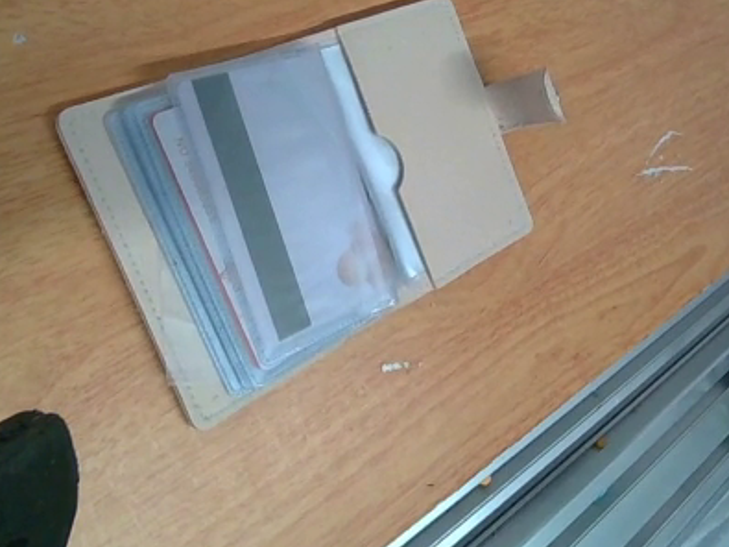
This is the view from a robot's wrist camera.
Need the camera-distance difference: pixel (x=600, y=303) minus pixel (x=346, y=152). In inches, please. approximately 3.6 inches
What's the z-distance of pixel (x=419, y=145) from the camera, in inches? approximately 10.6 inches
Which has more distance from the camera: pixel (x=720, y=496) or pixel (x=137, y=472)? pixel (x=720, y=496)
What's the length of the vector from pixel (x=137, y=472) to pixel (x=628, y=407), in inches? approximately 9.1 inches
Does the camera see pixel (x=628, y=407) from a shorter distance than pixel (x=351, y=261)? nope
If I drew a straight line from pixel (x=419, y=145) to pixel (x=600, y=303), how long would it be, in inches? approximately 5.0 inches
